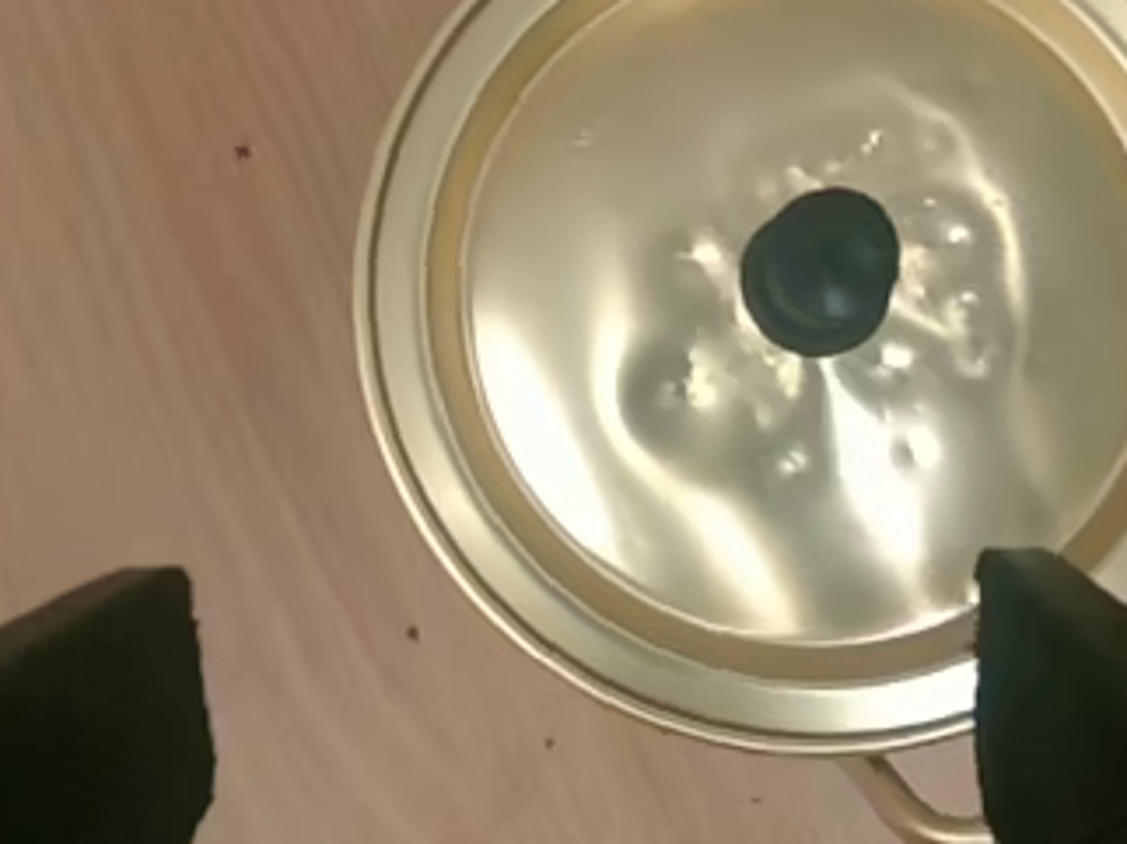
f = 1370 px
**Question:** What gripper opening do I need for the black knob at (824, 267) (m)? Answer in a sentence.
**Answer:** It's about 0.027 meters across.

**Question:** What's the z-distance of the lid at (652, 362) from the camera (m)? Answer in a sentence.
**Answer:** That's 0.255 meters.

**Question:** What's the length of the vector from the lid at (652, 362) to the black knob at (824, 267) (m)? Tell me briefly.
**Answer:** Approximately 0.043 meters.

